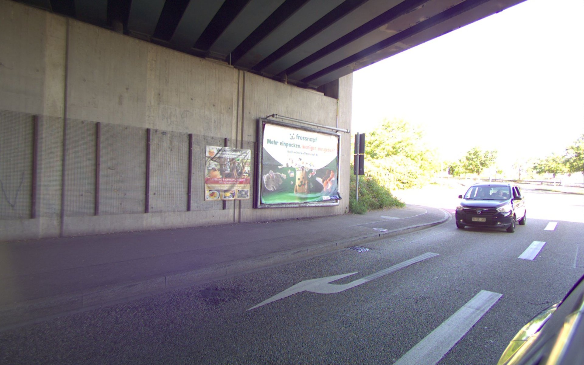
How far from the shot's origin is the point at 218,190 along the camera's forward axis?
859 centimetres

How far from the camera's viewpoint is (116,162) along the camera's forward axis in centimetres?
695

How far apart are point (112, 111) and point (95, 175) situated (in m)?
1.43

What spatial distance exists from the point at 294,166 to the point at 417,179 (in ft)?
146

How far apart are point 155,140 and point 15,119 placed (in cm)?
260

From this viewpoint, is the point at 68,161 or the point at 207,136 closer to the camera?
the point at 68,161

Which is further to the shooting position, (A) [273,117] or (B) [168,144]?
(A) [273,117]

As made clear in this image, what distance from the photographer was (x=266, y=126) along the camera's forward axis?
31.5 feet

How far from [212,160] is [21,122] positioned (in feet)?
13.4

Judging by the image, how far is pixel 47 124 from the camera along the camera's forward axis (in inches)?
244

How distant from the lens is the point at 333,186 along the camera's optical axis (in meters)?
11.6

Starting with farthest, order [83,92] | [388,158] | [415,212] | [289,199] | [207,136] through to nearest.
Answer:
[388,158] → [415,212] → [289,199] → [207,136] → [83,92]

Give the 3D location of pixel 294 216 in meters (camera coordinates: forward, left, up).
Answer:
(10.48, -0.21, -1.23)

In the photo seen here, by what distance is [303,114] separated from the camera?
10750 mm

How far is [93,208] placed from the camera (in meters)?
6.67

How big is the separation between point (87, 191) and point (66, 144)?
40.8 inches

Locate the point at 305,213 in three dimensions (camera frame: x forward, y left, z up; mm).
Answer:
(10865, -635, -1198)

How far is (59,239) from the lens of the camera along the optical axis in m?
5.96

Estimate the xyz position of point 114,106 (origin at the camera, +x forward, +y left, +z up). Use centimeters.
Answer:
(693, 398, 160)

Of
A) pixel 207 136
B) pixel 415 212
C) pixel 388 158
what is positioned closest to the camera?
pixel 207 136

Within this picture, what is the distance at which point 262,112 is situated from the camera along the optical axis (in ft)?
31.6

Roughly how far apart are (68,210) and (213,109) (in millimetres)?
4169

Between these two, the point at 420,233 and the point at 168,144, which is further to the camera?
the point at 420,233
